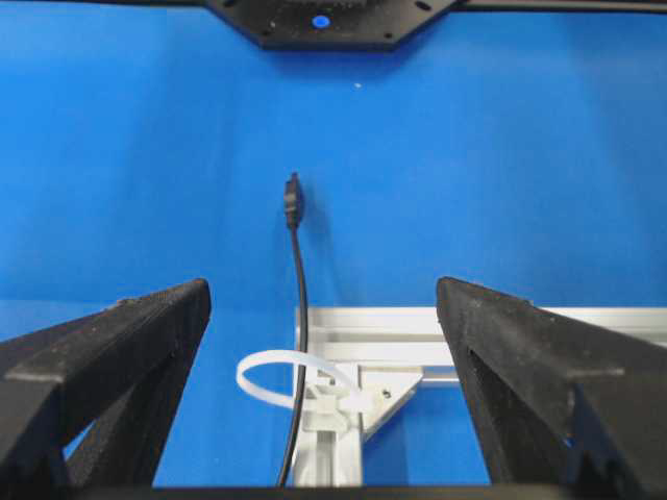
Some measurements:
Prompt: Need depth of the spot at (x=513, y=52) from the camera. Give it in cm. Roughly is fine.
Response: 46 cm

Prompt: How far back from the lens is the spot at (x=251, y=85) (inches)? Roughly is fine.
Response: 17 in

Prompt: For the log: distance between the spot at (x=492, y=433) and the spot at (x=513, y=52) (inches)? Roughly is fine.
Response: 15 in

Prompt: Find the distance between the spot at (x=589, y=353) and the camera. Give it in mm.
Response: 99 mm

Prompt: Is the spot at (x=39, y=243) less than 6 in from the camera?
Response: no

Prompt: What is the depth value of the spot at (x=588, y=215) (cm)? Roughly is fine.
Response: 38 cm

